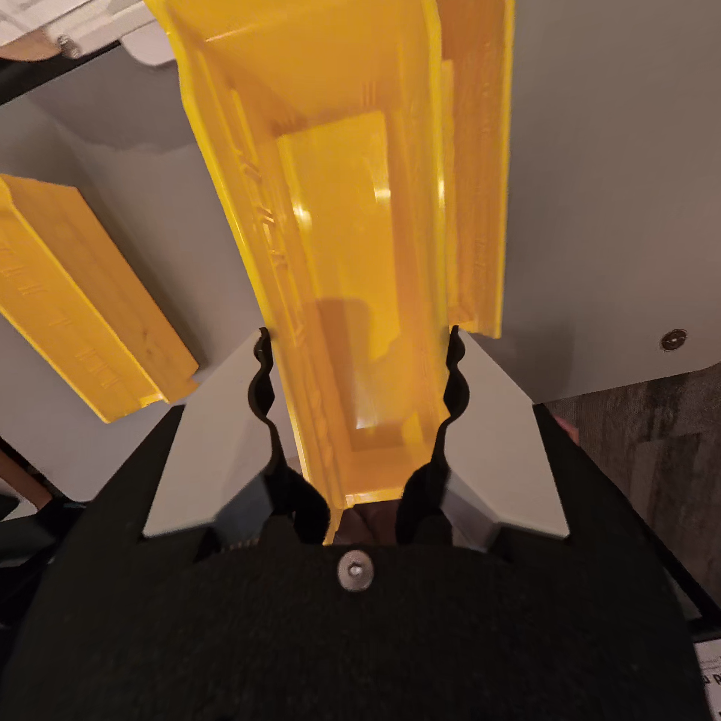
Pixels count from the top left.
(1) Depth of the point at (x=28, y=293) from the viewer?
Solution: 363 mm
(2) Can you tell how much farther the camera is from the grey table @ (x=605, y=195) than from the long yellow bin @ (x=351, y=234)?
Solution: 127 mm
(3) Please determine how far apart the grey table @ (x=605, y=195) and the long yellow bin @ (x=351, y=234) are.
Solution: 335 mm
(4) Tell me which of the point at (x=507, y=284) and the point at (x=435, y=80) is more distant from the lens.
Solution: the point at (x=507, y=284)
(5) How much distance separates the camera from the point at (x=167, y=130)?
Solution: 342 mm
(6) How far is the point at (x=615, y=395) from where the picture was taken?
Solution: 1203 mm
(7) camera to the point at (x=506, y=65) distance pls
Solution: 198 mm
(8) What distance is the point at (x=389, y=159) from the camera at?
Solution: 204 mm
